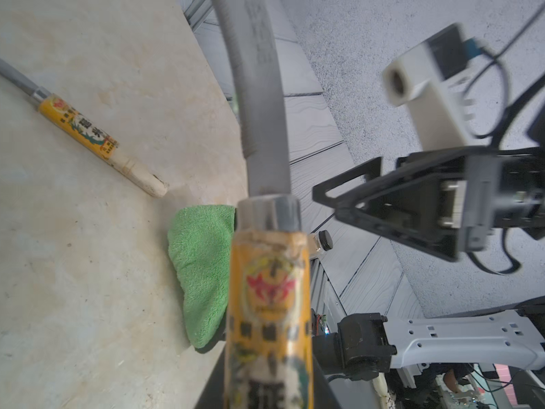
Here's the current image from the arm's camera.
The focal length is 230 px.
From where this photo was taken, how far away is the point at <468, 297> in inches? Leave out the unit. 24.1
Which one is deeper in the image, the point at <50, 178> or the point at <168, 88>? point at <168, 88>
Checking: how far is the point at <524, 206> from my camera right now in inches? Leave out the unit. 6.8
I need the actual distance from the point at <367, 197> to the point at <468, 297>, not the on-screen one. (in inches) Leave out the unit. 25.9
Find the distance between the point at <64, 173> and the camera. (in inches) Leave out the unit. 7.7
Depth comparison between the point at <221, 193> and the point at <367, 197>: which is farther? point at <221, 193>
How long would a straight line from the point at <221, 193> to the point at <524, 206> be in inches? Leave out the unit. 14.0
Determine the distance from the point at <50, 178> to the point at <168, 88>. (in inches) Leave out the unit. 10.4
